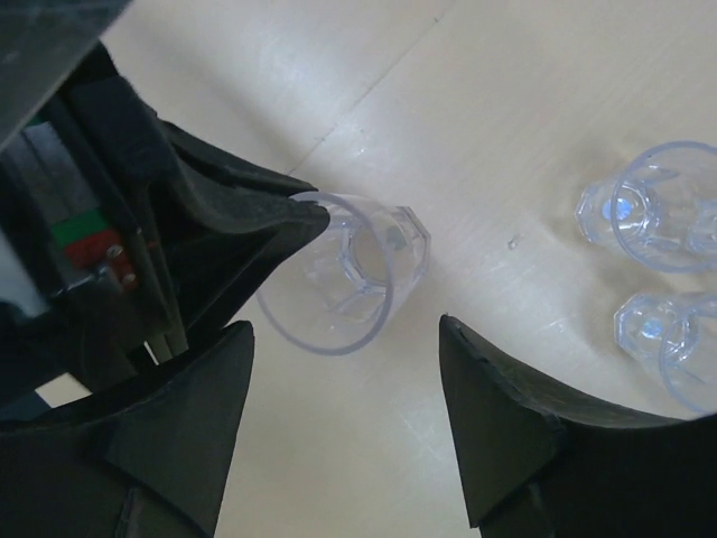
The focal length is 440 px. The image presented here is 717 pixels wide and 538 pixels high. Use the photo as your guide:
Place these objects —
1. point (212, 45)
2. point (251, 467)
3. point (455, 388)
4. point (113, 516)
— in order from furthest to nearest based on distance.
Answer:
point (251, 467), point (212, 45), point (455, 388), point (113, 516)

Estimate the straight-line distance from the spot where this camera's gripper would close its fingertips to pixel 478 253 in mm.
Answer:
170

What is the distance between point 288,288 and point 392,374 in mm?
94

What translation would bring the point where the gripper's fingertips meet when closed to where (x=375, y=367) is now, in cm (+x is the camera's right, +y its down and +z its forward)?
(1.6, 4.7, 15.9)

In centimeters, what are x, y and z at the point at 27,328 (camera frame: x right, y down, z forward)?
(-6.0, 1.0, 7.9)

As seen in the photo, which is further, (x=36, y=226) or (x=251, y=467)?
(x=251, y=467)

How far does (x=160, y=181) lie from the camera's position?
0.269 ft

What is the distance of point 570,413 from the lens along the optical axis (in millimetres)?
69

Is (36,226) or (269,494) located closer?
(36,226)

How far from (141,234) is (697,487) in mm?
84

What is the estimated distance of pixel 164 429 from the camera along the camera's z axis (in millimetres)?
84

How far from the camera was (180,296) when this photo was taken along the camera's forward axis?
13.9 centimetres

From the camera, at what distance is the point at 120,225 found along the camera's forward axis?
7.6 cm

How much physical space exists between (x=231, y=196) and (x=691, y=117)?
0.292 metres

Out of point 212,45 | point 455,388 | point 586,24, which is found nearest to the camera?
point 455,388

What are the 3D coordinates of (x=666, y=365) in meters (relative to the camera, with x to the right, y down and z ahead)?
(0.201, 0.062, 0.288)

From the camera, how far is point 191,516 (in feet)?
0.316

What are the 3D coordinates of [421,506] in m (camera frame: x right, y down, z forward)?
(0.044, 0.167, 0.314)

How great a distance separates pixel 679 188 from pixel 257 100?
0.280 metres

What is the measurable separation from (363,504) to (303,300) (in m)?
0.155

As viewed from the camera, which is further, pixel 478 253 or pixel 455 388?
pixel 478 253

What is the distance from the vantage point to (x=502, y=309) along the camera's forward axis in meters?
0.295

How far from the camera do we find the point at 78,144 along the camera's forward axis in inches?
2.99

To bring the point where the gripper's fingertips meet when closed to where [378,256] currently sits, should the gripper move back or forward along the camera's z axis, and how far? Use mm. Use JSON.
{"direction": "forward", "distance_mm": 150}

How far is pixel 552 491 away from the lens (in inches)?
2.52

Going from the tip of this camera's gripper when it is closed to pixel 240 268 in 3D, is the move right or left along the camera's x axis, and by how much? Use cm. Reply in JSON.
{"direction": "left", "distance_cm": 3.6}

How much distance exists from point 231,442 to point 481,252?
8.38 inches
